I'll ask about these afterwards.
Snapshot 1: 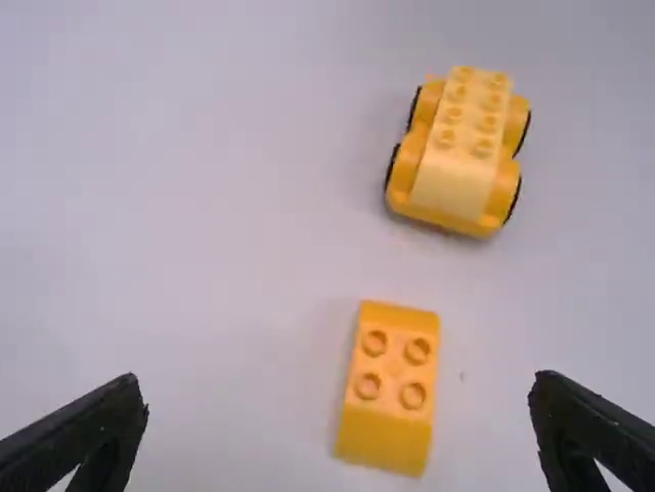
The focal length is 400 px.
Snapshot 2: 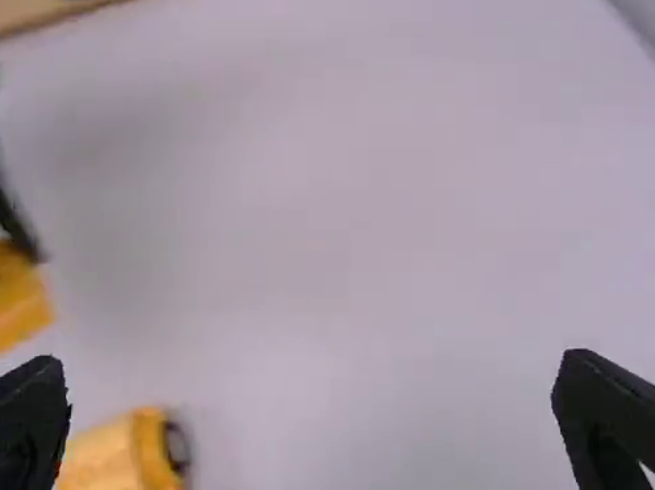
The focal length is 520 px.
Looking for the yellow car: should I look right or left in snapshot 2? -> Left.
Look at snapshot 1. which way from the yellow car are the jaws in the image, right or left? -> Left.
